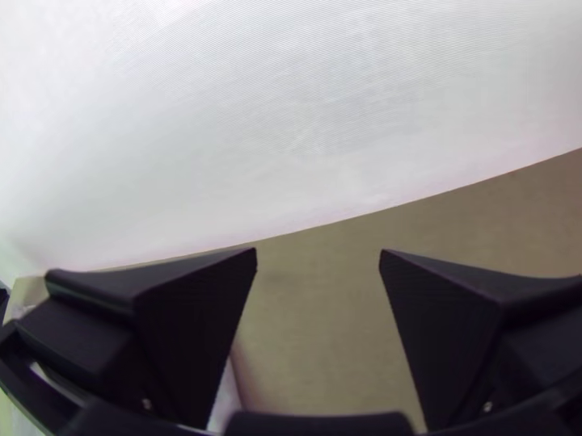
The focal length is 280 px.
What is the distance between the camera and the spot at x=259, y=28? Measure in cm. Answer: 13.6
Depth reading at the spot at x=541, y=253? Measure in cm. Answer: 12.6
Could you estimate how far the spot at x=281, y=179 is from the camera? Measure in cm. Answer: 22.4
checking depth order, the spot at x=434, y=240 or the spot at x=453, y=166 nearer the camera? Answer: spot at x=434, y=240
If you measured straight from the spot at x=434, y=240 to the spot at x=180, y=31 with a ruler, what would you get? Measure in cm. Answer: 21.5
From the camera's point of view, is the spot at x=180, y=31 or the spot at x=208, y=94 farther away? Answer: spot at x=208, y=94
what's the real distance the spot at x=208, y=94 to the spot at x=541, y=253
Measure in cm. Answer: 24.8
